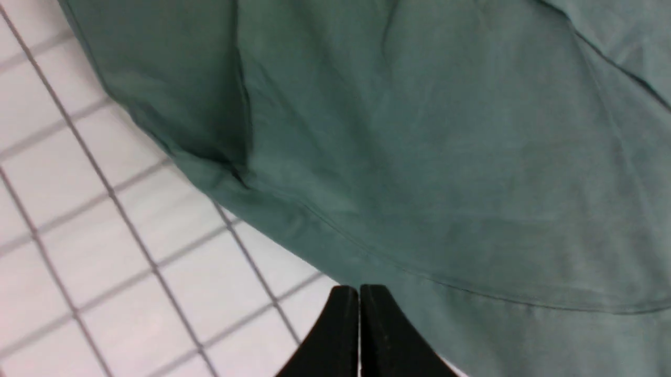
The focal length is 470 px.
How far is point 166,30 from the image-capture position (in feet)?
0.886

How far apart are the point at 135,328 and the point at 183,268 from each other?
37 millimetres

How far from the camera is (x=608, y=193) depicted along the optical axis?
259mm

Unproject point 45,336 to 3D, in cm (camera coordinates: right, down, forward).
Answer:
(-15.0, 7.0, 23.9)

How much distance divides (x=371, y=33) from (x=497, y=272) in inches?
5.73

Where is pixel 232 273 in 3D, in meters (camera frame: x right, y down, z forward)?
(-0.059, 0.040, 0.250)

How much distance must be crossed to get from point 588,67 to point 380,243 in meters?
0.155

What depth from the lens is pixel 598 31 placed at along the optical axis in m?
0.271

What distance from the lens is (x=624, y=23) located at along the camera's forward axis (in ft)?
0.894

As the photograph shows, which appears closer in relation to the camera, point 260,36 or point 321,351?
point 321,351

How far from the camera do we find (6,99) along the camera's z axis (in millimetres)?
263

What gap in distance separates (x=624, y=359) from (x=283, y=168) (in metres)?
0.202

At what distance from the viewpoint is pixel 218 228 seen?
25.4 centimetres

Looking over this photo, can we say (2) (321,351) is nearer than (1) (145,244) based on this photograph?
Yes

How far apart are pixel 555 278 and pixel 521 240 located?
2.6 centimetres

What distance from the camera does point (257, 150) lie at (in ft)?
0.789

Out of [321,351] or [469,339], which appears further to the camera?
[469,339]

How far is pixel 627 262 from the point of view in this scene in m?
0.255

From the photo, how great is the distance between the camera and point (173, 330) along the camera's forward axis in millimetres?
242

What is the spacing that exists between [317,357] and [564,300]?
8.12 inches

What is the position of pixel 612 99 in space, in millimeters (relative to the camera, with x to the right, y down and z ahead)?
(149, -54, 266)
